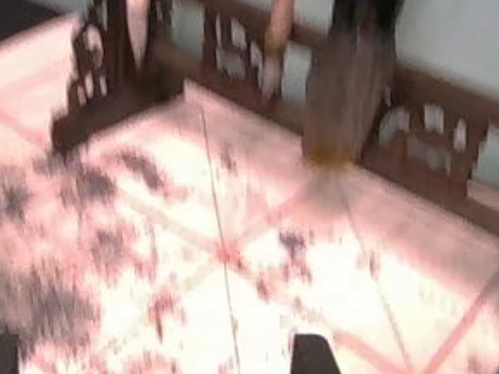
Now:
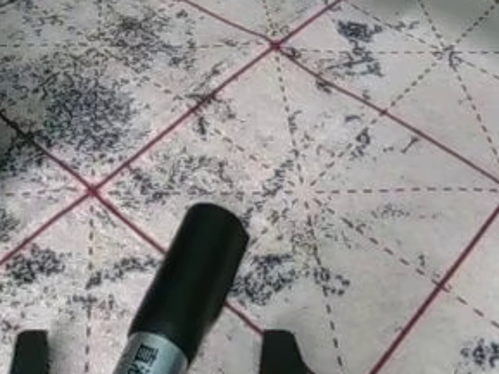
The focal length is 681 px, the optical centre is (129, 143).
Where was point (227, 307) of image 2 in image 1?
out of view
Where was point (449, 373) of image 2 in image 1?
out of view
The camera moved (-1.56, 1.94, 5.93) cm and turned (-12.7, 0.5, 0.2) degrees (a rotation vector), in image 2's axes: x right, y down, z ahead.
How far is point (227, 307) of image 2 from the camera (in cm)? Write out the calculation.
Same point in image 1: out of view, so can't triangulate
Depth ≈ 19.7 cm
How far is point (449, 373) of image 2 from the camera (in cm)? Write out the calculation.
Same point in image 1: out of view, so can't triangulate
Depth ≈ 18.4 cm
